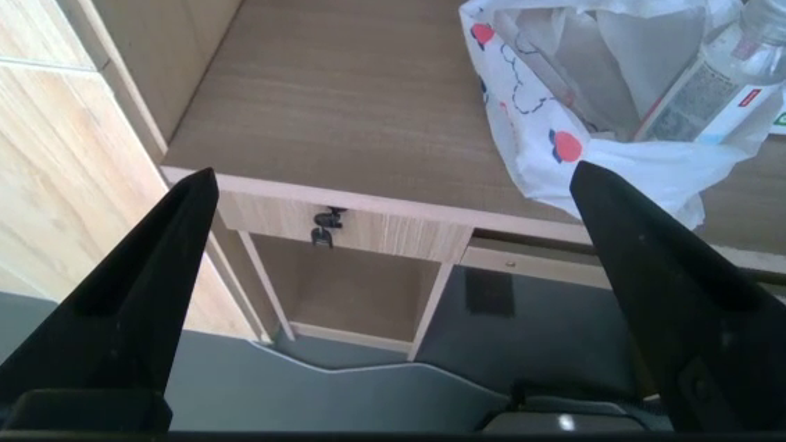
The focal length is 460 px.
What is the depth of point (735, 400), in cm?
7.5
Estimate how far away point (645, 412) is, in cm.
98.7
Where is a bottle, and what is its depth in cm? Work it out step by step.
Pixel: (736, 72)
Edge pixels: (701, 47), (756, 106)
Span in the image = √((756 − 701)² + (106 − 47)²) = 81 px
True span ≈ 5.6 cm
Distance from the camera = focal length × true span ÷ span in the image = 460 × 5.6 ÷ 81 = 31.8 cm
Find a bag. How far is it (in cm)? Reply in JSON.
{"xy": [586, 31], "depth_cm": 54.9}
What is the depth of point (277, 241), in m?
0.793
